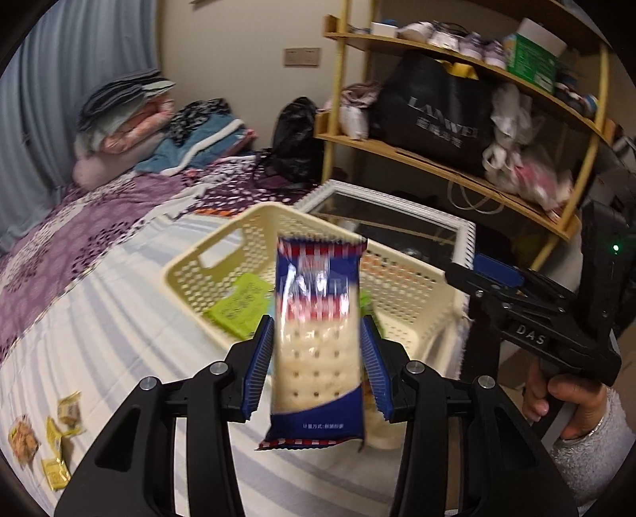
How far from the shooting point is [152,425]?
4.5 cm

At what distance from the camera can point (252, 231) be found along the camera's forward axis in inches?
13.16

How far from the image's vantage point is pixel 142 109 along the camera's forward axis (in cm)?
82.8

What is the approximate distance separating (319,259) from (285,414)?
0.08 m

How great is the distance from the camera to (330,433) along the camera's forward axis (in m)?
0.09

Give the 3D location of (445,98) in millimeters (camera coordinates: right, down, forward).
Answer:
(290, -362, 397)

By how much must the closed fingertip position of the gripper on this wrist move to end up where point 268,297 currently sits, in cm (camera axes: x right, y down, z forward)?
(-5.7, 1.0, 16.4)

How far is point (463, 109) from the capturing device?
1.269 feet

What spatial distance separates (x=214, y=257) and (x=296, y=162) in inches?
23.12

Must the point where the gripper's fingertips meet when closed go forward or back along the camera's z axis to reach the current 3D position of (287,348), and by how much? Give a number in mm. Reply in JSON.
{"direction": "back", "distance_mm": 20}

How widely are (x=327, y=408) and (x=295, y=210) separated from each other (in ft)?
0.86

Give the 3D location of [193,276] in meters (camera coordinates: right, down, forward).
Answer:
(-0.147, 0.019, 0.270)

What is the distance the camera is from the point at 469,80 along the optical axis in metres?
0.34

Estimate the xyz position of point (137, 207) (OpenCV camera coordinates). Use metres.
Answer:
(-0.650, -0.194, 0.708)

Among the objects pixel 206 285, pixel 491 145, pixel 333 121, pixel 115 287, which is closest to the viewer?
pixel 206 285

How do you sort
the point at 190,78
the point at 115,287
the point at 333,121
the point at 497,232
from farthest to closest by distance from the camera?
the point at 190,78 → the point at 497,232 → the point at 333,121 → the point at 115,287

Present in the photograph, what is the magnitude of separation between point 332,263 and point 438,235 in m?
0.45

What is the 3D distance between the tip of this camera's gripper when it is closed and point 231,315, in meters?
0.17

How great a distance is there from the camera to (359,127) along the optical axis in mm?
587

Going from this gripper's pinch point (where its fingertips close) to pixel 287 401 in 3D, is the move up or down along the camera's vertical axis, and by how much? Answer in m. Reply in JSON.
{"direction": "down", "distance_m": 0.029}

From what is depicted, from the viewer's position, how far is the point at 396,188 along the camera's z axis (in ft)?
2.93

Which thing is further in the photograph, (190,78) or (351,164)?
(190,78)

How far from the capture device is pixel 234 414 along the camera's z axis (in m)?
0.06

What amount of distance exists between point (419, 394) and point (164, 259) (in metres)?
0.47

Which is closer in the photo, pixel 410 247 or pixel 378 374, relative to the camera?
pixel 378 374

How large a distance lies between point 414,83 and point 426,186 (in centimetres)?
45.1

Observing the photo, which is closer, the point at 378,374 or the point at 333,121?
the point at 378,374
